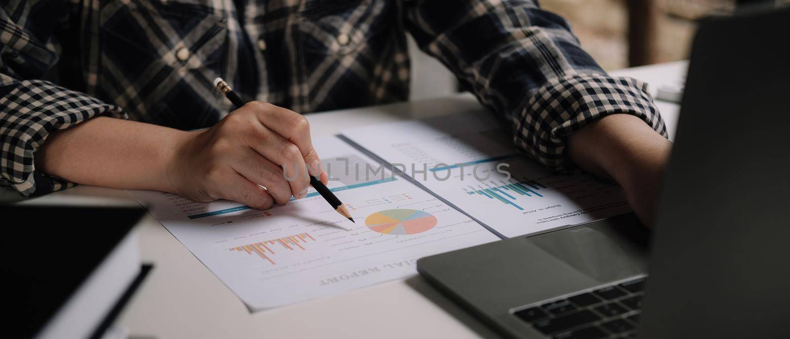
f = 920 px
Estimate the camera's range to the printed document near (319,232).
[a] 0.57 metres [b] 0.81 metres
b
please estimate depth for the black pencil near (312,179)
[a] 0.87 metres [b] 1.49 metres
a
From the camera's point of view, which is nearer: the spot at (103,17) or the spot at (681,244)?
[a] the spot at (681,244) [b] the spot at (103,17)
a
Tell me the distance between the printed document near (319,232) and the black pencil near (312,179).
[a] 0.04 metres [b] 0.08 metres [c] 0.15 metres
b
The spot at (769,231) or the spot at (82,128): which one is nearer the camera?
[a] the spot at (769,231) [b] the spot at (82,128)
a
Straight-line distance, the spot at (769,231) to the spot at (681,244)?
[a] 0.12 metres [b] 0.25 metres [c] 0.06 metres [d] 0.03 metres
c
how far the spot at (103,17) from the spot at (82,128)
[a] 0.06 metres [b] 0.09 metres [c] 0.14 metres [d] 0.21 metres
d
